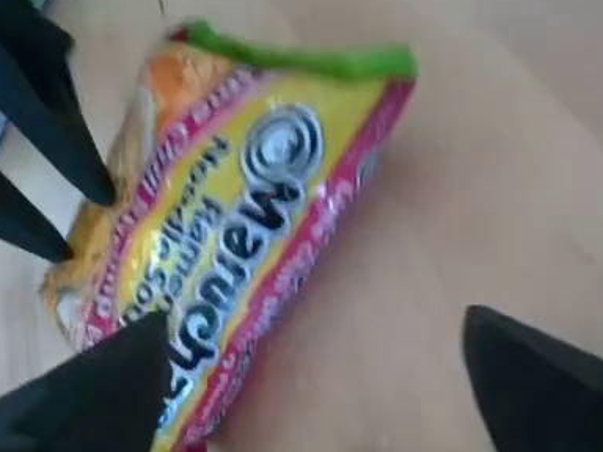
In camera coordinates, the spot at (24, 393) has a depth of 2.6 in.
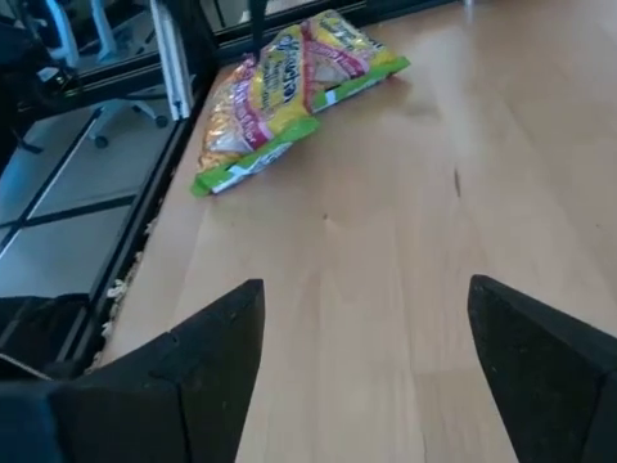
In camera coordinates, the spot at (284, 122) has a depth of 11.2 in.
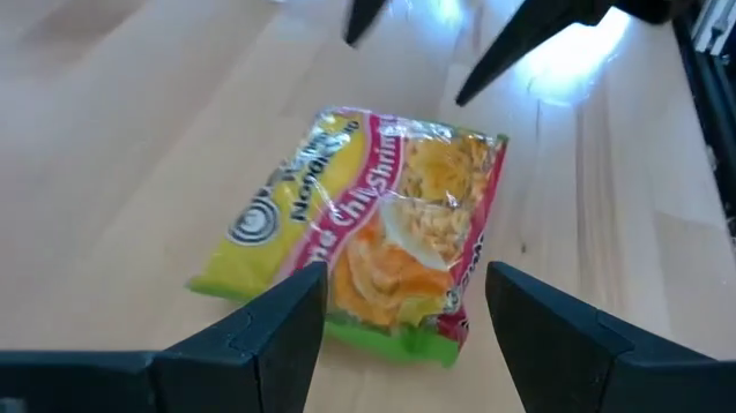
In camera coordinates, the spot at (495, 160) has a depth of 7.2 in.
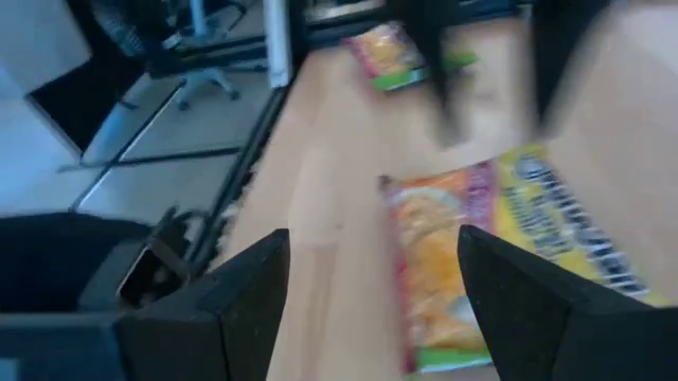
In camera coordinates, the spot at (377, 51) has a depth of 15.1 in.
